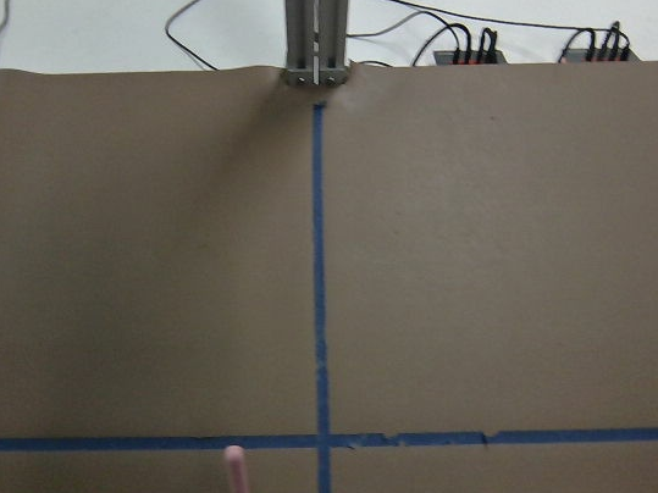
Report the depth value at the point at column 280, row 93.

61.4 centimeters.

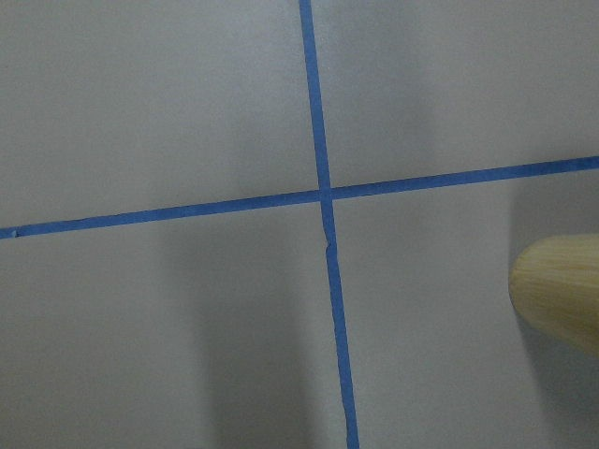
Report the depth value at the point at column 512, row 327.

35.6 centimeters.

